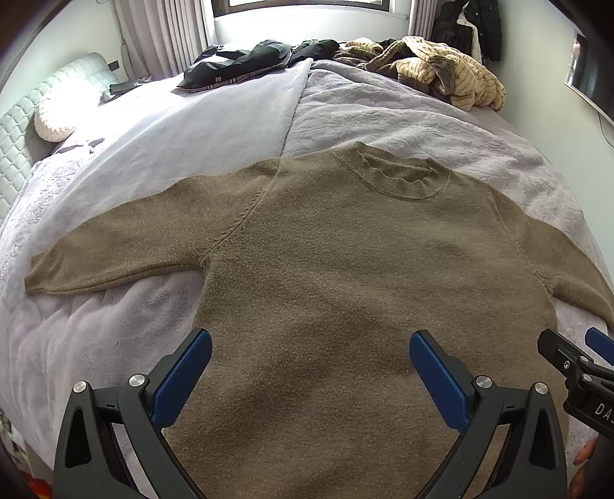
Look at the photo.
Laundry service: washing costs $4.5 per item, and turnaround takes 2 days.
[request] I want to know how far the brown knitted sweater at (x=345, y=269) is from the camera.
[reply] about 21.1 cm
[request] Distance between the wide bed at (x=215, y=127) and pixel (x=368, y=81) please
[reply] about 43.4 cm
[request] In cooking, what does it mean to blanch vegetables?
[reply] Blanching means briefly boiling vegetables and then cooling them quickly, usually in ice water.
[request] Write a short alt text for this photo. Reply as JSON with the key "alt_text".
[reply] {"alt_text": "A brown sweater spread out on a bed, with blue-padded gripper fingers in the foreground"}
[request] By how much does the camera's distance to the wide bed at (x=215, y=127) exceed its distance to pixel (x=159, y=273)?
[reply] about 16.0 cm
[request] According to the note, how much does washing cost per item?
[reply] Washing costs $4.5 per item.
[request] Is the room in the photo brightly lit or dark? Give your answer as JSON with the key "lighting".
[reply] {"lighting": "brightly lit"}
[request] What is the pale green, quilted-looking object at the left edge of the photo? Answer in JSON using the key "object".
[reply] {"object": "headboard"}
